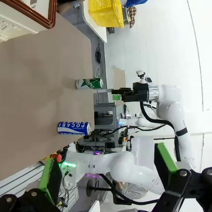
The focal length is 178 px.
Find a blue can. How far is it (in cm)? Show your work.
Position in the image: (74, 127)
Endpoints: (57, 128), (91, 128)
Span in pixels = 91 - 57 = 34 px
Actual span: about 13.7 cm
Distance from the camera = focal length * actual span / span in pixels = 178 * 13.7 / 34 = 71.7 cm
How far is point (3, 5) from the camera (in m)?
0.205
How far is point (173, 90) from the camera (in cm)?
80.1
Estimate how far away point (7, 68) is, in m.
0.456
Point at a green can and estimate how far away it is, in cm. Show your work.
Position in the image: (88, 83)
Endpoints: (74, 84), (102, 83)
Span in pixels = sqrt((102 - 74)^2 + (84 - 83)^2) = 28 px
Actual span: about 14.3 cm
Distance from the camera = focal length * actual span / span in pixels = 178 * 14.3 / 28 = 90.9 cm
